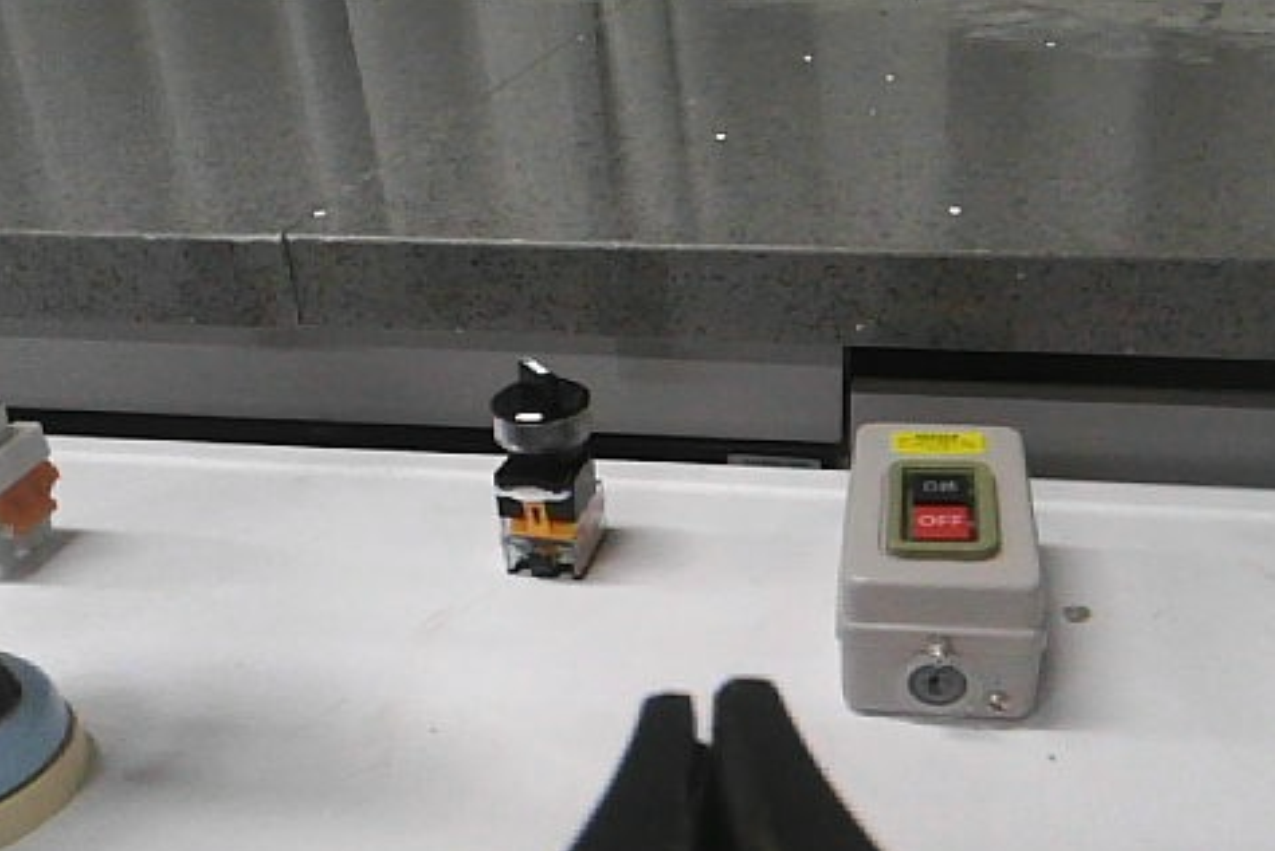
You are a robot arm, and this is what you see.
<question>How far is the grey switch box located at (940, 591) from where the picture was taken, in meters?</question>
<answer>0.371 m</answer>
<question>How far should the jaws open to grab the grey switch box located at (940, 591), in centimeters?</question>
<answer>5.6 cm</answer>
